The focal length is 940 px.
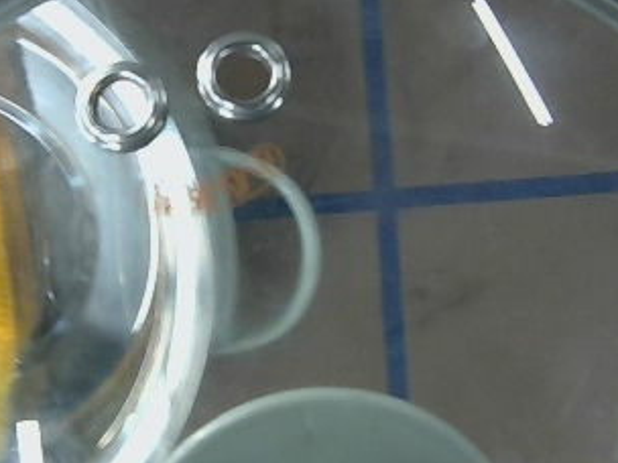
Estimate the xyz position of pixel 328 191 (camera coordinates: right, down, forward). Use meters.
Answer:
(0.009, -0.019, 0.438)

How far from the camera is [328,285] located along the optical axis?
447 millimetres

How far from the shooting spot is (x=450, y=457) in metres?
0.16

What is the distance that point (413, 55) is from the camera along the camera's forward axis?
395mm

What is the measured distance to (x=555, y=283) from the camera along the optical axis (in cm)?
44.4

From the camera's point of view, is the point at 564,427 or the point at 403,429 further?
the point at 564,427

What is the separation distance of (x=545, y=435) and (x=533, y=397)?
18mm

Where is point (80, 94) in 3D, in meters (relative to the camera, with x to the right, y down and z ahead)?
(-0.057, -0.034, 0.230)

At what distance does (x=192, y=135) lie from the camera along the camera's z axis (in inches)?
10.55

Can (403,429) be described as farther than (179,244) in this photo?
No

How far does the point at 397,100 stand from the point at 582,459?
7.22 inches

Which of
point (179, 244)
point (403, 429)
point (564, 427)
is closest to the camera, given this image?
point (403, 429)

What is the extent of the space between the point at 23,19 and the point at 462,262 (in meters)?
0.29

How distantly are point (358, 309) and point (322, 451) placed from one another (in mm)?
293

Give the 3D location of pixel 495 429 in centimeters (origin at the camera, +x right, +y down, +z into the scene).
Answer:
(8.6, 9.2, 44.3)

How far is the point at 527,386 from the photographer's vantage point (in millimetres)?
446

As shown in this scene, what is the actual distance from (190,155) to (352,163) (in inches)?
6.82

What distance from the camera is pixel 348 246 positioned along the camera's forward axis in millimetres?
447

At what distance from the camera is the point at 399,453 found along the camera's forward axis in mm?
159

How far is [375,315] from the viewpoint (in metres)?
0.45

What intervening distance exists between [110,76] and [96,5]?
0.82 inches

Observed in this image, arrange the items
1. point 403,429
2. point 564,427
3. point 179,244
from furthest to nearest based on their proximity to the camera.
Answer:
point 564,427
point 179,244
point 403,429
